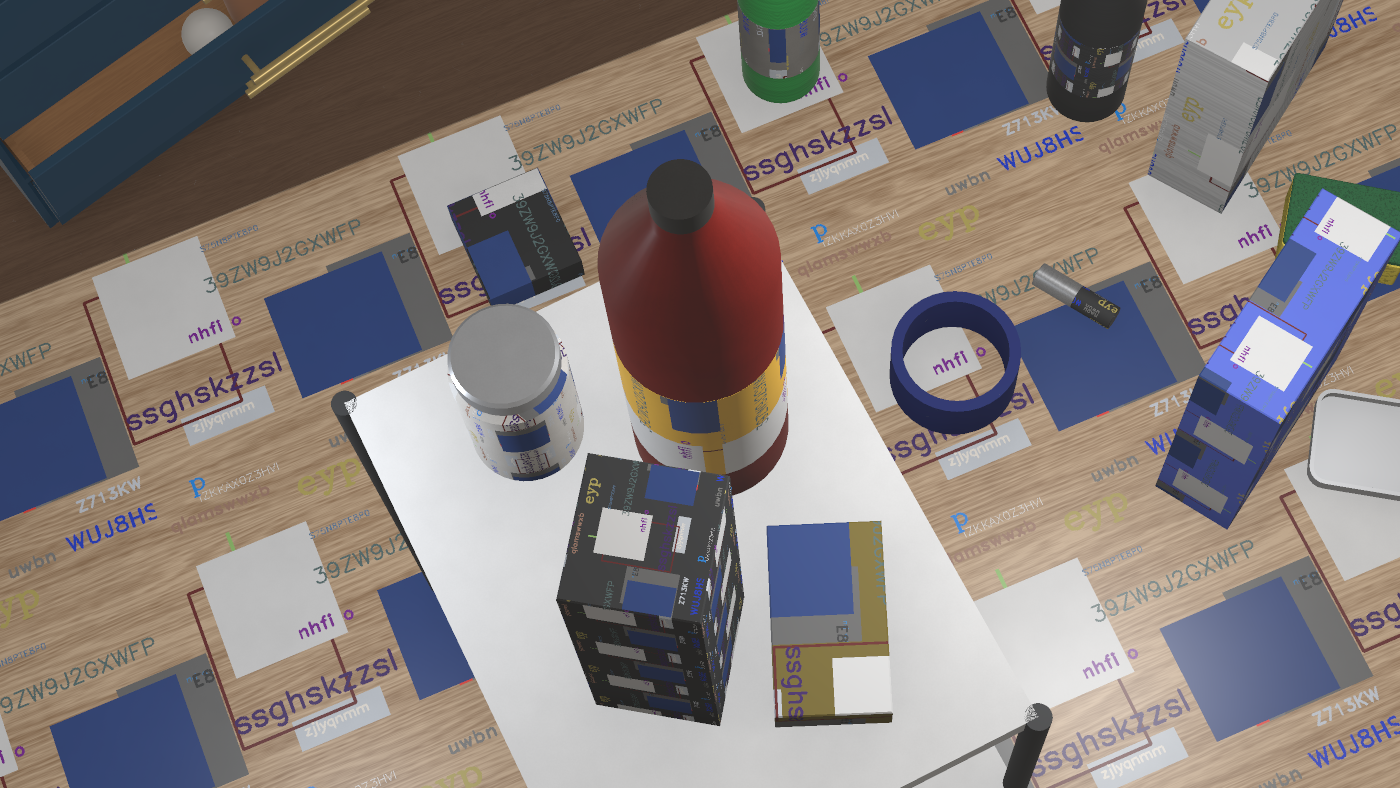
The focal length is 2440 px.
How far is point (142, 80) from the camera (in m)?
2.657
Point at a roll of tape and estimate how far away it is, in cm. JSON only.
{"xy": [965, 317], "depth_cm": 177.4}
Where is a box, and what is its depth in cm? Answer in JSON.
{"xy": [829, 624], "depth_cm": 131.5}
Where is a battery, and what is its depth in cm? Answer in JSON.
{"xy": [1076, 296], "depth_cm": 177.9}
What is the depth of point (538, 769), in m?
1.319
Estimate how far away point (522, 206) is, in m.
1.816
